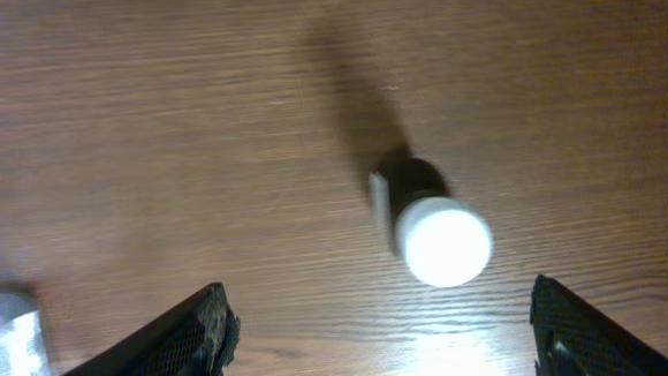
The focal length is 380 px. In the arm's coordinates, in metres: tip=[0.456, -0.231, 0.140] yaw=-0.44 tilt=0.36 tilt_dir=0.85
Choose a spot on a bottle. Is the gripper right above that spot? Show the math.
Bottle: pixel (441, 238)
Where the gripper would land: (342, 202)
Gap right in the image ≈ 0.030 m
Gap up in the image ≈ 0.007 m, ignoring height (the point only appears below the landing spot because of the viewpoint)
Image right, in the arm's axes = (cos(yaw), sin(yaw)) = (cos(-0.44), sin(-0.44)) = (0.905, -0.426)
Image up, in the arm's axes = (-sin(yaw), cos(yaw)) = (0.426, 0.905)
Move = gap right × image right + gap up × image up = 0.030 × (0.905, -0.426) + 0.007 × (0.426, 0.905) = (0.030, -0.006) m
Goal = tip + move = (0.456, -0.231) + (0.030, -0.006) = (0.486, -0.237) m
Length of the move = √(0.030² + (-0.006)²) = 0.031 m
Lined up (within 0.02 m)? 0.031 ≥ 0.02, so no
